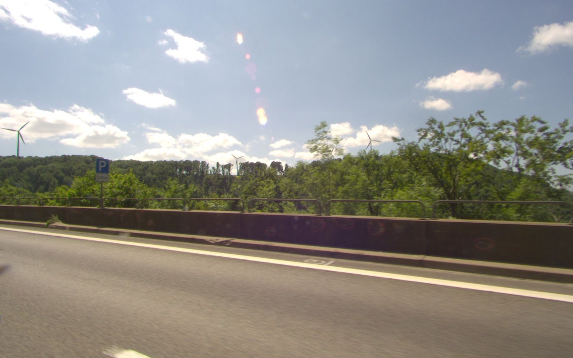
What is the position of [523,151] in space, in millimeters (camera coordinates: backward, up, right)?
(-13988, 1150, 10270)

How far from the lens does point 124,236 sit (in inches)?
428

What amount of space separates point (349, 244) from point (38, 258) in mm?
7196

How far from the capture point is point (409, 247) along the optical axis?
272 inches

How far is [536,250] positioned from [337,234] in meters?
3.84

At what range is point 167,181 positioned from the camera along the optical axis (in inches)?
936

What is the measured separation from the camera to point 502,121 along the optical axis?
1431cm

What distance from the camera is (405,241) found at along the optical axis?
22.9 feet

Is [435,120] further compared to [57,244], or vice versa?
[435,120]

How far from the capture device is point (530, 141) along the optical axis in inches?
521

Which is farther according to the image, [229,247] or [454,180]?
[454,180]

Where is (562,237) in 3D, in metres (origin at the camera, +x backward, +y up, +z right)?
(-5.62, -0.99, 4.83)

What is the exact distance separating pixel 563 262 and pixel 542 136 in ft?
32.0

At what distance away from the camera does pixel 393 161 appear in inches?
805

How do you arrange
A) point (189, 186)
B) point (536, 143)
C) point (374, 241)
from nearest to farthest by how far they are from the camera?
point (374, 241), point (536, 143), point (189, 186)

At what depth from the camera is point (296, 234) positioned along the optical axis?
27.4 feet

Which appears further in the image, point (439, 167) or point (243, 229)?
point (439, 167)

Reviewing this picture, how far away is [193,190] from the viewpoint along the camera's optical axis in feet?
80.6

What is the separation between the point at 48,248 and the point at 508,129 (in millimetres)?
18363

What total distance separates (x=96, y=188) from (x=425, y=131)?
22.2 m

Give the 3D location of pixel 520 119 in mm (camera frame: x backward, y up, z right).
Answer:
(-14357, 2529, 10373)

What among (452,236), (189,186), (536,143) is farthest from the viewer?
(189,186)

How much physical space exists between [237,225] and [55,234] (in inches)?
286
